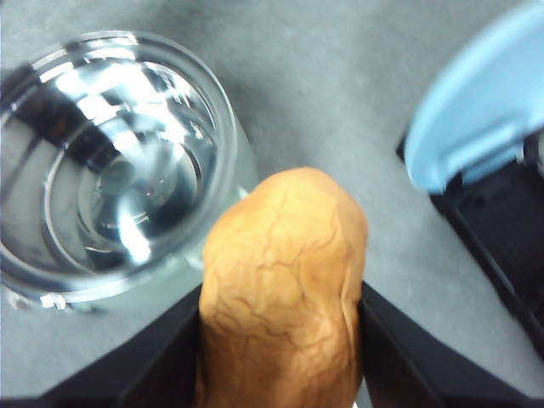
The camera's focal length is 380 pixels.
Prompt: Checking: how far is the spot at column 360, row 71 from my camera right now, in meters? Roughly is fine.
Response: Its depth is about 0.47 meters.

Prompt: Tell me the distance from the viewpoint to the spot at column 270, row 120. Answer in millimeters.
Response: 463 millimeters from the camera.

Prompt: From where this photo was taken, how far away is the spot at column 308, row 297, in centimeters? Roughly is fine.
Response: Its depth is about 10 centimeters.

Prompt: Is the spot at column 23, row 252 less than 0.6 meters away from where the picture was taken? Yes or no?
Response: yes

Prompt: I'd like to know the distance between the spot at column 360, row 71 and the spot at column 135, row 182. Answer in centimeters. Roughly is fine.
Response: Around 30 centimeters, point to point.

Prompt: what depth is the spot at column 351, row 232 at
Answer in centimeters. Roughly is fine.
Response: The depth is 11 centimeters.

